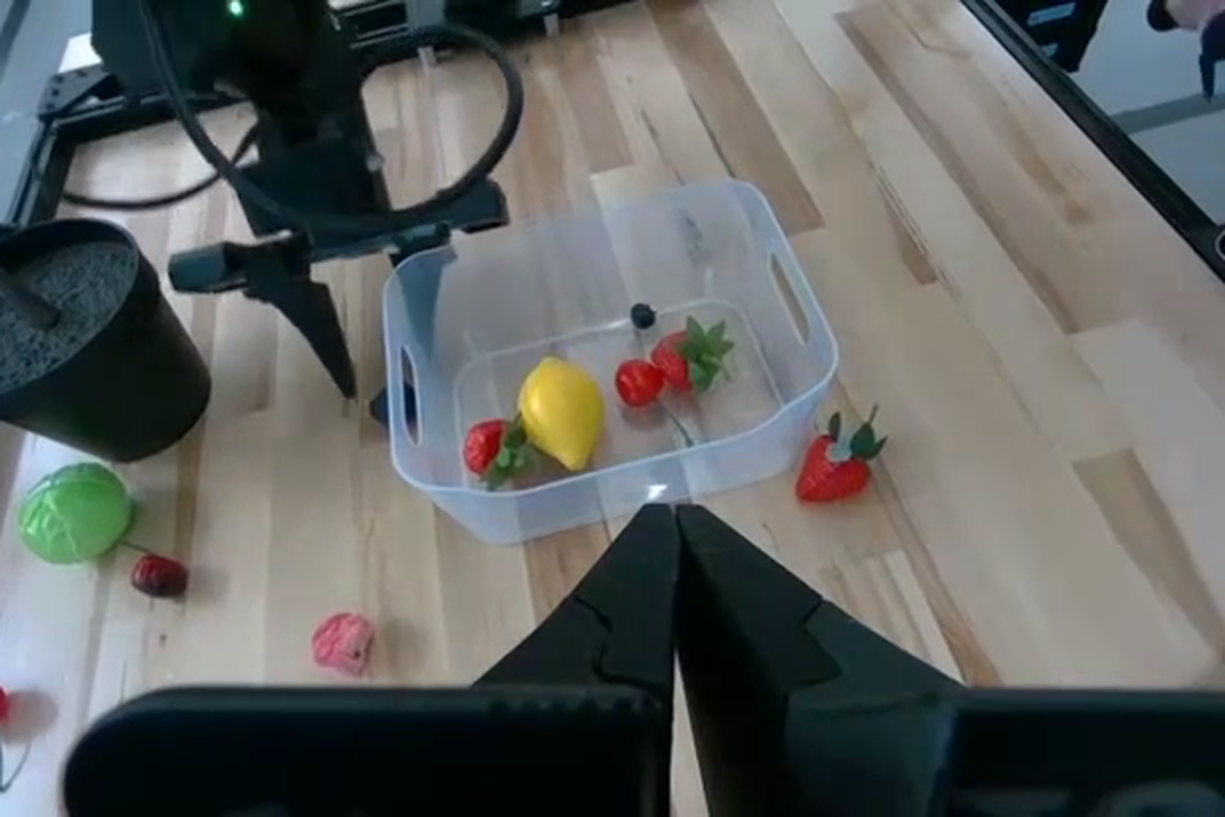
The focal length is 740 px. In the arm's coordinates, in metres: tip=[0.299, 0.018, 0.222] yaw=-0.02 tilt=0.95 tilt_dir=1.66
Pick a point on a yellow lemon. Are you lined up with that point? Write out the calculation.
Yellow lemon: at (563, 409)
Spot straight below the gripper: (728, 774)
Offset right in the picture ≈ -0.066 m
Offset up in the picture ≈ 0.158 m
Picture right, in the arm's axes = (cos(yaw), sin(yaw)) = (cos(-0.02), sin(-0.02)) = (1.000, -0.020)
Picture up, in the arm's axes = (-sin(yaw), cos(yaw)) = (0.020, 1.000)
Move = offset right · picture right + offset up · picture up = -0.066 · (1.000, -0.020) + 0.158 · (0.020, 1.000) = (-0.063, 0.159) m
Target = tip + move = (0.299, 0.018) + (-0.063, 0.159) = (0.236, 0.177) m
Length of the move = √((-0.063)² + 0.159²) = 0.171 m
Lined up (within 0.02 m)? 0.171 ≥ 0.02, so no
